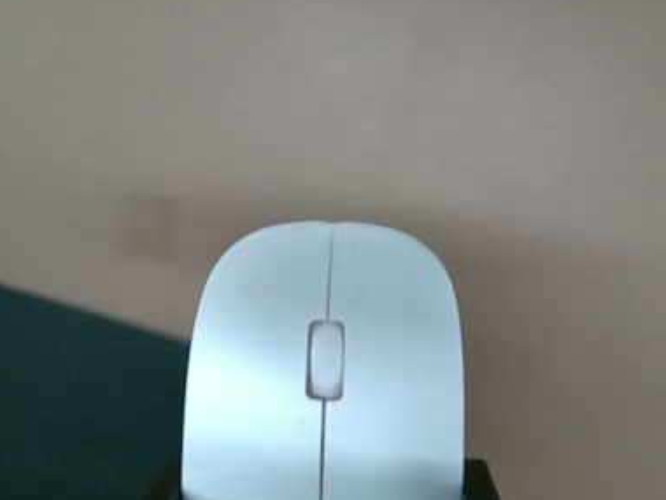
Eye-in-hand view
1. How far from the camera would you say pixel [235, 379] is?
5.7 inches
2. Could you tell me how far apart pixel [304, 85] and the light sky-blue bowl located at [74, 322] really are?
no light sky-blue bowl visible
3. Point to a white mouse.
[323, 388]
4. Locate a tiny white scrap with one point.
no tiny white scrap in view
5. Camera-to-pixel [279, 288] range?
6.0 inches
